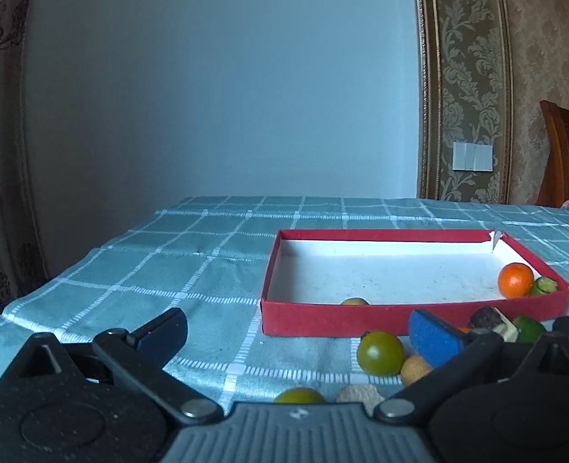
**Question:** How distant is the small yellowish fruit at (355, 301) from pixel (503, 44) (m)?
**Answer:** Roughly 1.166 m.

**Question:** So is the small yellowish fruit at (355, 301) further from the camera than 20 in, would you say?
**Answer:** No.

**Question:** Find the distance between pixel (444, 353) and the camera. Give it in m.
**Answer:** Roughly 0.104 m.

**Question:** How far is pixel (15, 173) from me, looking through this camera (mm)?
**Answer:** Roughly 784 mm.

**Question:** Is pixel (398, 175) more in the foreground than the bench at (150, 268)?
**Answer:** No.

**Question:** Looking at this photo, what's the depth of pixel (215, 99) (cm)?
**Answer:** Roughly 88.7 cm.

